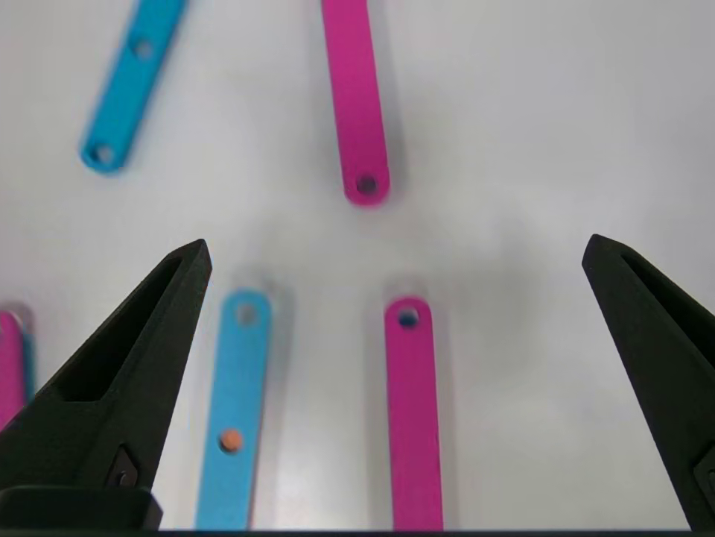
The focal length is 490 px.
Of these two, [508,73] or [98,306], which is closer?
[98,306]

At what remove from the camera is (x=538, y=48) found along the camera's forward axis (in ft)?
0.758

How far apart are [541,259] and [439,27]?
11.9cm

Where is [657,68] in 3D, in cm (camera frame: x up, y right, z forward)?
(9.7, 14.5, 23.3)

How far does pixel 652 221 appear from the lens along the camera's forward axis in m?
0.222

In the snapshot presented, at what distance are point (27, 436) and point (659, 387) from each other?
110 millimetres

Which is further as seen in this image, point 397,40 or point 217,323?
point 397,40

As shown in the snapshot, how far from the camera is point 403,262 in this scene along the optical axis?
0.700ft

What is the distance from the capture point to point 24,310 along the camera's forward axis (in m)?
0.202

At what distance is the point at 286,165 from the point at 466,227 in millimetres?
85

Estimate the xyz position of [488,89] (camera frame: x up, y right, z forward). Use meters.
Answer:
(0.083, 0.061, 0.227)

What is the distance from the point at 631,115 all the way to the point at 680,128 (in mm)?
25

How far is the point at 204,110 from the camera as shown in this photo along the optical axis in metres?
0.218

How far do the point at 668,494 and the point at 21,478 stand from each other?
23.8 centimetres

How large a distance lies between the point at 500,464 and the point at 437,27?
20.0 centimetres

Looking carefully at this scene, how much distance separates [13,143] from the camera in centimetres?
21.2

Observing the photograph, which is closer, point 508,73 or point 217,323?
point 217,323

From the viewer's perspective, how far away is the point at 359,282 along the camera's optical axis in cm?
21.1

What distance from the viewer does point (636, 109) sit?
229 mm

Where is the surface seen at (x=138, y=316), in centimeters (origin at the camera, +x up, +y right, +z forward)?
(-1.0, -4.4, 9.8)

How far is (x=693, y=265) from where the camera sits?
22.0 centimetres
